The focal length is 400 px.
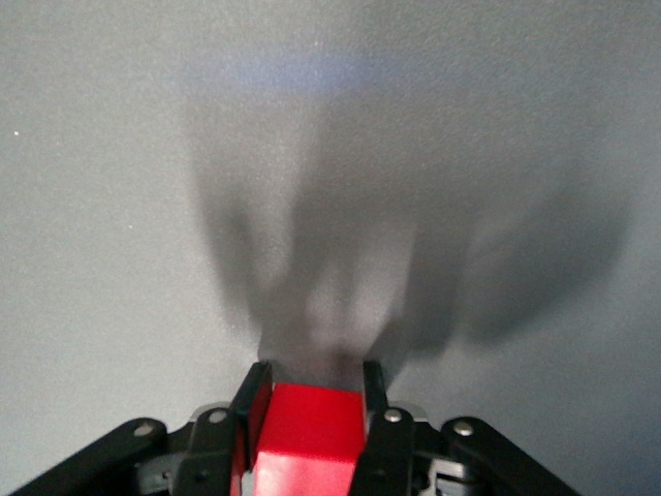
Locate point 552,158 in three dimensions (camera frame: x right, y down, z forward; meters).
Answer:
(0.064, -0.027, 0.117)

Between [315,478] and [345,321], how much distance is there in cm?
5.1

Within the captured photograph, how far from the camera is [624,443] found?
6.24 inches

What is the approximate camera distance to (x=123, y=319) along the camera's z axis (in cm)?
15.1

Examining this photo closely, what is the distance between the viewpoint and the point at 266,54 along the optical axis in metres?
0.111

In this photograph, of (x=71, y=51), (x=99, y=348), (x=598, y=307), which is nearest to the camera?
(x=71, y=51)

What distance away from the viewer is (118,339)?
0.155 metres

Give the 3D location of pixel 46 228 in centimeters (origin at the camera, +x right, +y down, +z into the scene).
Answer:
(-10.0, -0.7, 13.8)

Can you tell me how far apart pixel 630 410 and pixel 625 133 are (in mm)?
107

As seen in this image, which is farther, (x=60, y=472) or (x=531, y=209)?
(x=531, y=209)

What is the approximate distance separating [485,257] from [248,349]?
0.303 ft

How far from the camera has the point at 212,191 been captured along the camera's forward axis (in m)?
0.128

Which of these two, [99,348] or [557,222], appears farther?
[99,348]

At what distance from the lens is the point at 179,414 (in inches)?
6.62

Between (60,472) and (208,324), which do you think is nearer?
(60,472)

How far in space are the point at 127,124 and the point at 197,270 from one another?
0.052 m

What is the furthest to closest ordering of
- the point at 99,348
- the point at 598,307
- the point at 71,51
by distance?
the point at 99,348 > the point at 598,307 > the point at 71,51

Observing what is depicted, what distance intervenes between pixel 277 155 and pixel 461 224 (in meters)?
0.062

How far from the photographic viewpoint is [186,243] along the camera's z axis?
136mm

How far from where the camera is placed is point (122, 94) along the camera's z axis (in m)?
0.118

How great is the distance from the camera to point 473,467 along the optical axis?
0.096 m

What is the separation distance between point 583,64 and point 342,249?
85 millimetres

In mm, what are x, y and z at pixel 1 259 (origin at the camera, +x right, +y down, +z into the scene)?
(-121, 4, 144)
